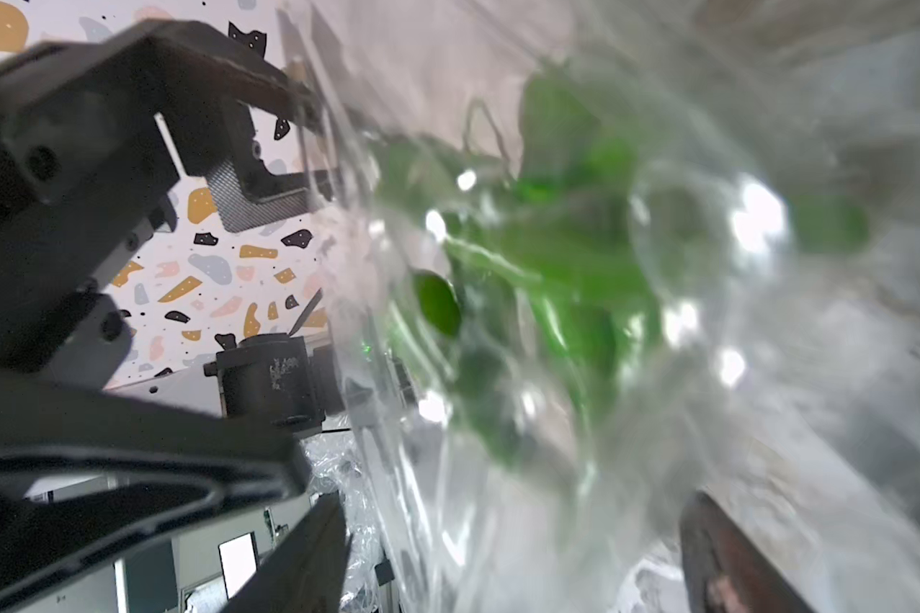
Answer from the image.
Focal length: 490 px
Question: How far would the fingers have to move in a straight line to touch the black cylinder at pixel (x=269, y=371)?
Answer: About 41.0 cm

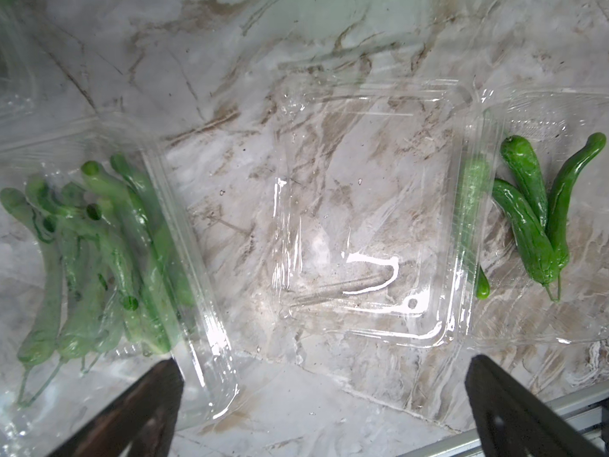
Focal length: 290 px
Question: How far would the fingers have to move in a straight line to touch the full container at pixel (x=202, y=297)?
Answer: About 16.3 cm

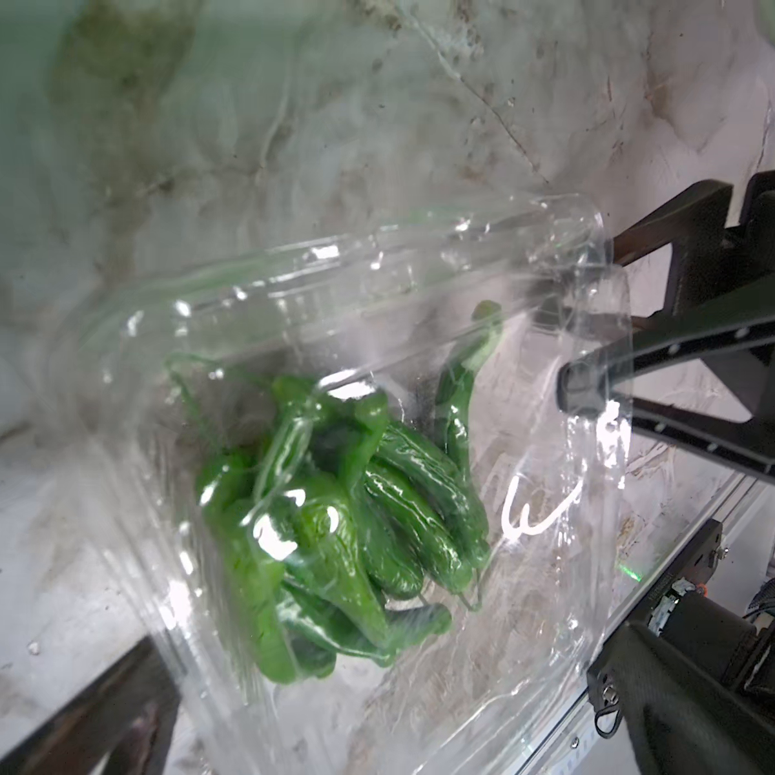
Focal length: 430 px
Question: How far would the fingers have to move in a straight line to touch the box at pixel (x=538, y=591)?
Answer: About 20.6 cm

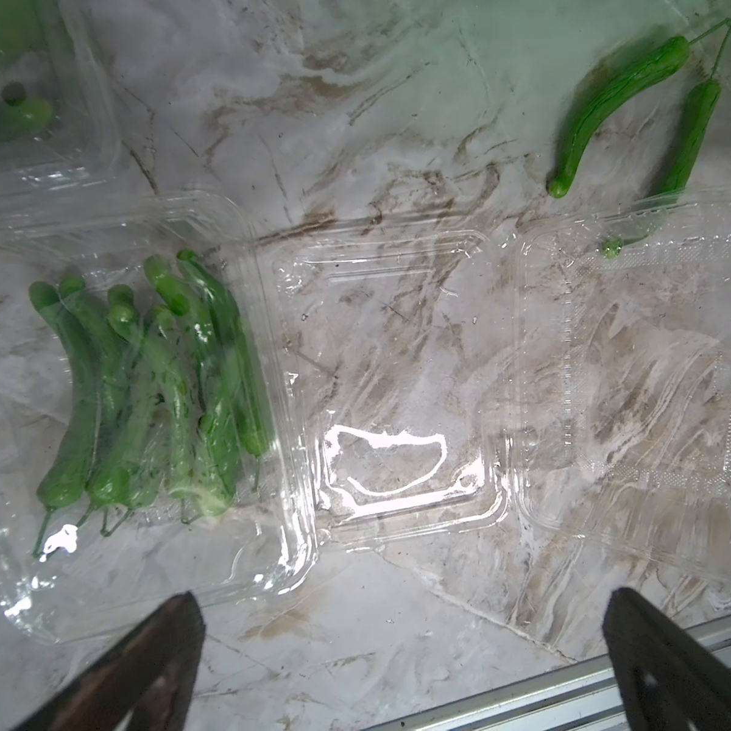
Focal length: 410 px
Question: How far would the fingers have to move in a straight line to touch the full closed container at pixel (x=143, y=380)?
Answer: About 17.0 cm

